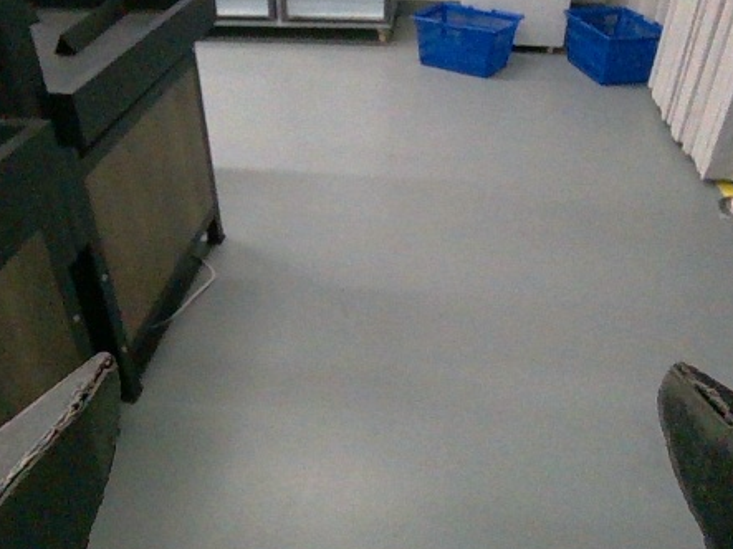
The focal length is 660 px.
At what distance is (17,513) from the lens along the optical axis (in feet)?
0.24

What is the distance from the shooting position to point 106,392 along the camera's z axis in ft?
0.30

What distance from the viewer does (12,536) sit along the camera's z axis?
7.2 centimetres

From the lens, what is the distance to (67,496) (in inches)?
3.25

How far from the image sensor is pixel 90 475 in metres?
0.09

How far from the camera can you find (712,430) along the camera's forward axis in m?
0.09

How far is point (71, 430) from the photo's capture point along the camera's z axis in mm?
82
